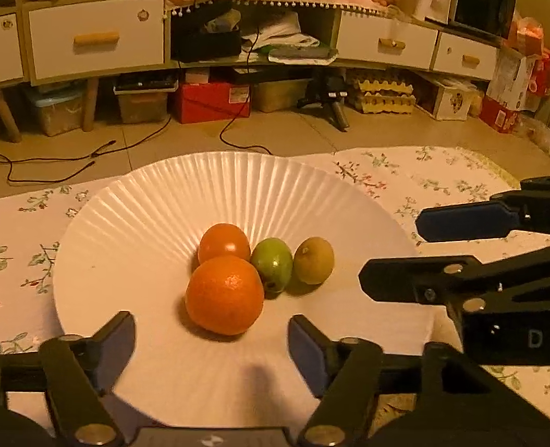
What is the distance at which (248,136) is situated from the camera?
3.631 feet

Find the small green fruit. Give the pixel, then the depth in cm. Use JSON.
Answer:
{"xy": [271, 263], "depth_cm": 22.6}

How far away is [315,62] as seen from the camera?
1104 millimetres

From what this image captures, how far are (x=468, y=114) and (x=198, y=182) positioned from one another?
1760mm

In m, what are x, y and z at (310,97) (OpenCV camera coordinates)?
(0.131, -0.427, 1.277)

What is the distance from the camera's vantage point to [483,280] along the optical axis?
0.12 metres

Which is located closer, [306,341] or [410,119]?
[306,341]

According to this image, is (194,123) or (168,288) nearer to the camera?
(168,288)

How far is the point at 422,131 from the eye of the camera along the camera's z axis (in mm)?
1377

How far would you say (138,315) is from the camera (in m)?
0.19

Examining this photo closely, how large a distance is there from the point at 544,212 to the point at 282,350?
15.0 cm

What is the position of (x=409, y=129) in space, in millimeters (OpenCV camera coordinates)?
(508, -346, 1360)

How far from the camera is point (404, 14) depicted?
1.21 meters

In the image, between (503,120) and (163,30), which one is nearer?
(163,30)

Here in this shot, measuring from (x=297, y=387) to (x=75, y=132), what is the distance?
42.45 inches

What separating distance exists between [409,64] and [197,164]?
130.9cm

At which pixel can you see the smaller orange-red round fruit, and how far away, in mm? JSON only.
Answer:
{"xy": [223, 243], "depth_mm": 224}

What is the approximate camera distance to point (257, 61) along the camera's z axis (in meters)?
1.07

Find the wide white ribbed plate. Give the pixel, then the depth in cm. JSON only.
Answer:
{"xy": [130, 209], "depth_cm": 23.3}

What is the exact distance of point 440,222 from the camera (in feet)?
0.58
